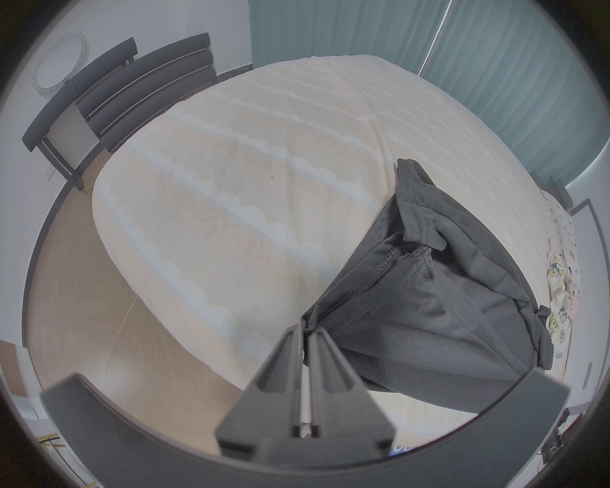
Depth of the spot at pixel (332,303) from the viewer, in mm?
105 mm from the camera.

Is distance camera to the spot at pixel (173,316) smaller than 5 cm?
No.

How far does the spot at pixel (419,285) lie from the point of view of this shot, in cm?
About 11.4 cm.

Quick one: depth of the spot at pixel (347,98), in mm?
Its depth is about 232 mm.

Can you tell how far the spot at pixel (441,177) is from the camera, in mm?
That's 182 mm.

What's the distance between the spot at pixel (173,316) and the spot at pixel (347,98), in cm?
They're about 38.8 cm apart.

